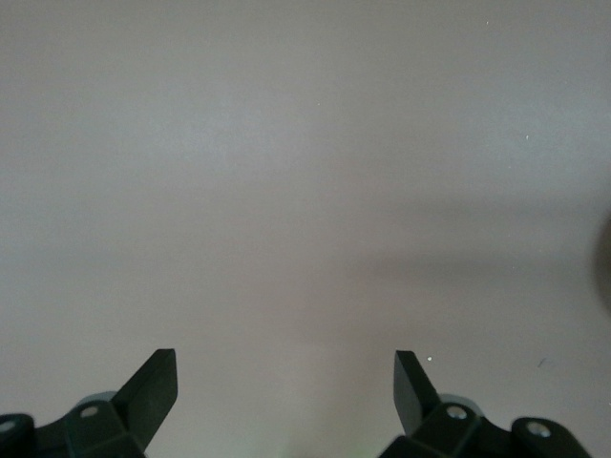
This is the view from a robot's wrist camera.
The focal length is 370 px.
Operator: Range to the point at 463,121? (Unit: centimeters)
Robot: Approx. 56.7 centimeters.
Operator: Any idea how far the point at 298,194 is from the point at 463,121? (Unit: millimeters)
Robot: Approx. 280 millimeters.
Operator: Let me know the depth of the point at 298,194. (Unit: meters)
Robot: Approx. 0.605 meters.
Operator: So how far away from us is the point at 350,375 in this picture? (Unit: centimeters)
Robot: Approx. 65.6 centimeters.
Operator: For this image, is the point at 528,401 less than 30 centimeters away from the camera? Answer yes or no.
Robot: No.
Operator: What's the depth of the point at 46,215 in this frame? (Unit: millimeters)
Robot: Approx. 645 millimeters.
